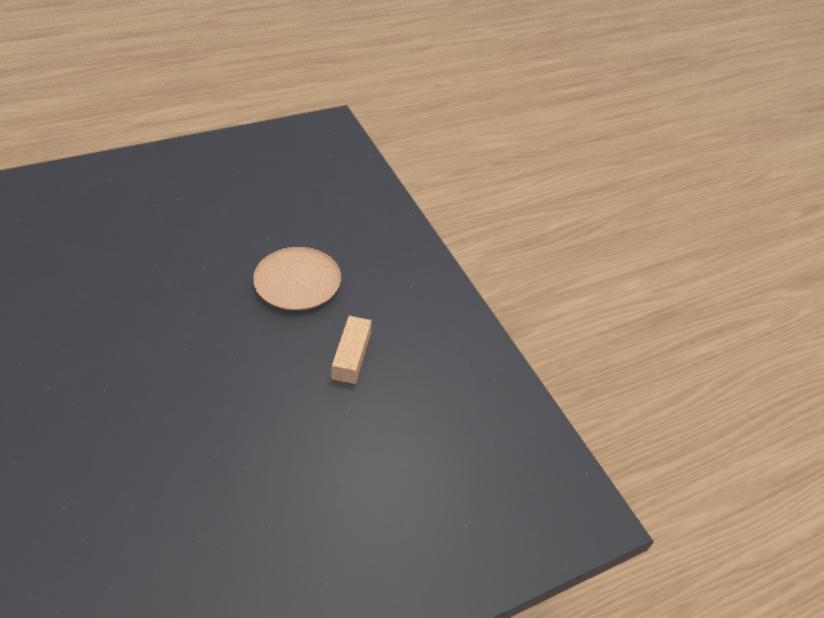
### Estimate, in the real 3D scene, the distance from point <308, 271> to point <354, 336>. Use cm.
about 17.3 centimetres

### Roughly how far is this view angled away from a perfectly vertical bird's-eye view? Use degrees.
about 42 degrees

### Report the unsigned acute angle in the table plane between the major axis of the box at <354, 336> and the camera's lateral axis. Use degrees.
about 79 degrees

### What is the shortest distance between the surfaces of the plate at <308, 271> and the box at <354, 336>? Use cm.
about 5.5 centimetres

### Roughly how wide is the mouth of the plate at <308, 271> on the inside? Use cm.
about 12.9 centimetres

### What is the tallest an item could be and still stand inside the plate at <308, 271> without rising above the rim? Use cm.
about 1.1 centimetres

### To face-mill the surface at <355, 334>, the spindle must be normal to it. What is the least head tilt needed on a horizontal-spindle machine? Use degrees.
about 90 degrees

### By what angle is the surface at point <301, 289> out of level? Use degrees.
about 0 degrees

